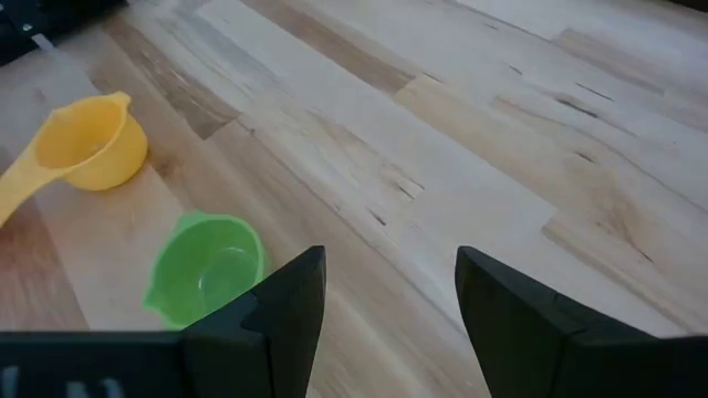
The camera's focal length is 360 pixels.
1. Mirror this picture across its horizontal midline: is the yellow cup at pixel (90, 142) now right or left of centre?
Left
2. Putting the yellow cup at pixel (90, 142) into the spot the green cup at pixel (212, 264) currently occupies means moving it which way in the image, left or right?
Right
